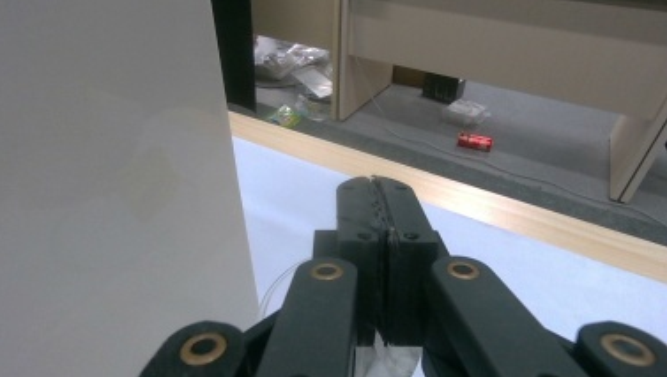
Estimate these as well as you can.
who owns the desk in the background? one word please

unknown

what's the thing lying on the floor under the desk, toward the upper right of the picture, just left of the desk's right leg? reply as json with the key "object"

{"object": "red can"}

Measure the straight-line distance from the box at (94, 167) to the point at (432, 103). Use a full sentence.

The Euclidean distance from the box at (94, 167) to the point at (432, 103) measures 78.9 inches.

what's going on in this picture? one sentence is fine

a black robot gripper with closed jaws is held over a pale surface with a wooden edge, with a big grey-white panel on the left and a desk with some clutter on the floor behind.

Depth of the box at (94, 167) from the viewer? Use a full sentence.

The box at (94, 167) has a depth from the camera of 3.8 inches.

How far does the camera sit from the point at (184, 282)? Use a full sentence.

The distance between the lens and the point at (184, 282) is 5.6 inches.

